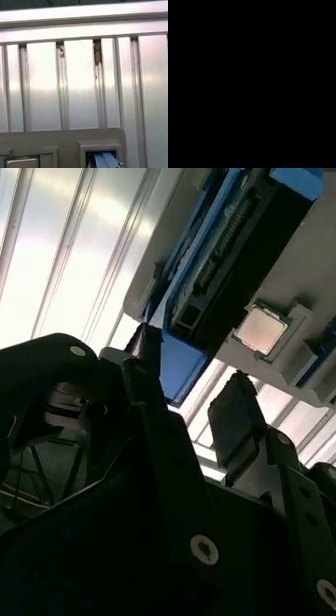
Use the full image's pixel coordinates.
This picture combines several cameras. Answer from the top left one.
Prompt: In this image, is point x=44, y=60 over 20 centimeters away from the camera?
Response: Yes.

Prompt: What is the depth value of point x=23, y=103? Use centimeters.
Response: The depth is 32.3 centimeters.

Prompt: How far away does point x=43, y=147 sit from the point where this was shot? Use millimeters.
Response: 300 millimeters or so.

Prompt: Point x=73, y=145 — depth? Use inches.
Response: Around 11.9 inches.

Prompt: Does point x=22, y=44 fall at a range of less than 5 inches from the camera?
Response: No.

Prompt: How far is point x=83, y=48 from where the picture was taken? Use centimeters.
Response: 32.5 centimeters from the camera.

